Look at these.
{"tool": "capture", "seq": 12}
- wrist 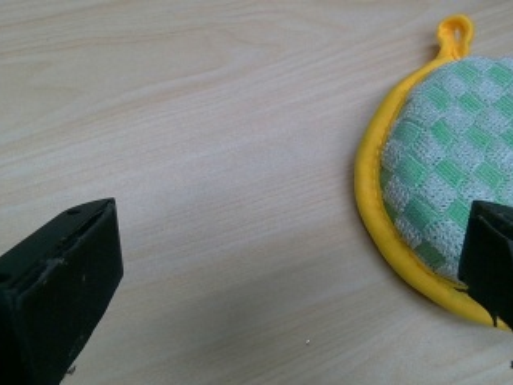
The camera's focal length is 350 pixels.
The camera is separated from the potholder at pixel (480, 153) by 13.6 centimetres.
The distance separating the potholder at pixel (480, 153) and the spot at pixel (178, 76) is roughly 14.2 centimetres.
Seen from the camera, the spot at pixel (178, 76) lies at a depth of 17.8 centimetres.
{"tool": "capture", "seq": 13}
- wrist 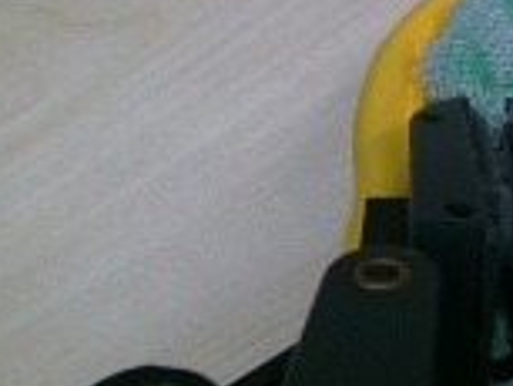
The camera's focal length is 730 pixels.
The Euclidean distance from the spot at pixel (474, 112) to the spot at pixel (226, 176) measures 6.7 centimetres.
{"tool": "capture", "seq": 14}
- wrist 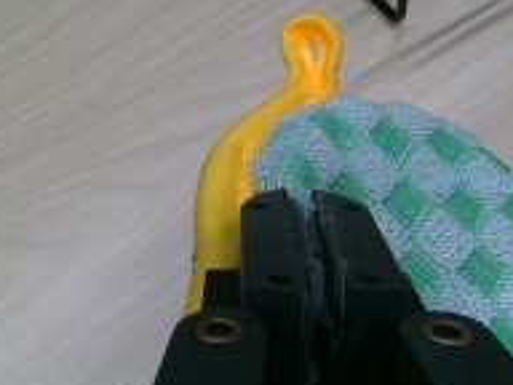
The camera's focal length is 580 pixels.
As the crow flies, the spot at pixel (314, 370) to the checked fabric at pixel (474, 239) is 7.5 centimetres.
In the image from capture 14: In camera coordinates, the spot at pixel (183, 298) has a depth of 20.9 centimetres.
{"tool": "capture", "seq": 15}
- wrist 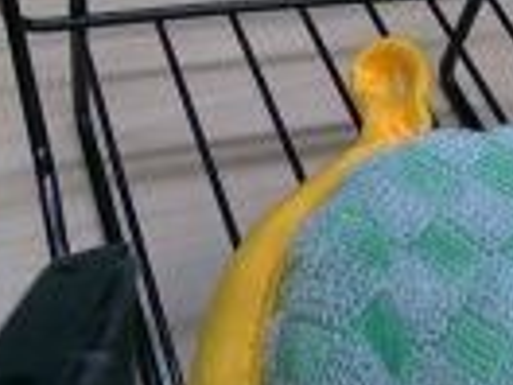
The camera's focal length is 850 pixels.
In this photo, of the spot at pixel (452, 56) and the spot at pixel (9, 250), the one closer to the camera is the spot at pixel (9, 250).
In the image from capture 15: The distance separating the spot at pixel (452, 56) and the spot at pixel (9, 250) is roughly 13.4 centimetres.
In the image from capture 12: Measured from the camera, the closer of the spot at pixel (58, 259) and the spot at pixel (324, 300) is the spot at pixel (58, 259).
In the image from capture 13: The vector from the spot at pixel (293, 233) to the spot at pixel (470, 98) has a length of 5.3 centimetres.
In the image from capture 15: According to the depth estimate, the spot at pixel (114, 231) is 19.8 centimetres from the camera.
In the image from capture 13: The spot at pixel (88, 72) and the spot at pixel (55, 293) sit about 5.1 centimetres from each other.
